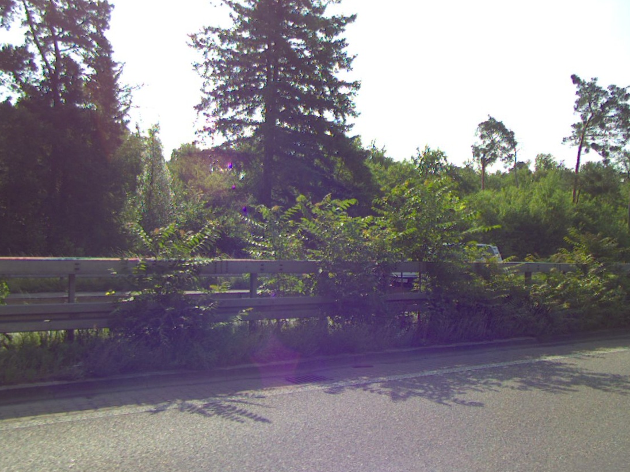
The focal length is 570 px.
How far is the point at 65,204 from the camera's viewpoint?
30.7 m

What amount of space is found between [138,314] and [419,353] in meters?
4.21

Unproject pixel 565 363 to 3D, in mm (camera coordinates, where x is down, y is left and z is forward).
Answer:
(1676, -3388, 8061)

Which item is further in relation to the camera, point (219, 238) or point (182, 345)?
point (219, 238)

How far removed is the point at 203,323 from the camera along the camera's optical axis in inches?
263

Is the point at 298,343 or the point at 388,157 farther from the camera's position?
the point at 388,157

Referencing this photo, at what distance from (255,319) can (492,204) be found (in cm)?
4785

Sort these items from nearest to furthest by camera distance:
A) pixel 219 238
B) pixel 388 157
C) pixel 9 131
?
pixel 9 131 < pixel 219 238 < pixel 388 157

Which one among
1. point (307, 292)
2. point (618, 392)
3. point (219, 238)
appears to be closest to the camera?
point (618, 392)

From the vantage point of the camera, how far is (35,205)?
29.3 m

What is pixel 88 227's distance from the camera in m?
31.3

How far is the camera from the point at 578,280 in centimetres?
1187

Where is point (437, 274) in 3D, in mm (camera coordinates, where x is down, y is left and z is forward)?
(656, -2135, 10256)

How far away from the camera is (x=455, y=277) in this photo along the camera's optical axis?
10241 mm

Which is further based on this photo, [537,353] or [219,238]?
[219,238]

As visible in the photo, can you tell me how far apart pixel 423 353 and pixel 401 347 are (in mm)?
381

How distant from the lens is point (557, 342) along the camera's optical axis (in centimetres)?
1001

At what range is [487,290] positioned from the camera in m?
10.6

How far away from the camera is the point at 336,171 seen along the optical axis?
45.4 metres

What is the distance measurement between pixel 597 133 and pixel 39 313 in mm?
63128

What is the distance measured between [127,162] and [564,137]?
4702 cm

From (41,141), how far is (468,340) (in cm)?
3076

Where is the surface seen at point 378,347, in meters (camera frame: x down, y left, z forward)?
(1.57, -0.91, 8.40)
